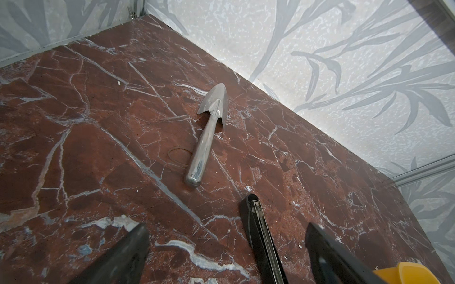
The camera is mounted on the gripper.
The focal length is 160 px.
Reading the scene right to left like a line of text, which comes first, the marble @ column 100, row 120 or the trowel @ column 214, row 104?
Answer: the trowel
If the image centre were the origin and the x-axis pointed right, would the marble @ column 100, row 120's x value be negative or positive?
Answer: negative
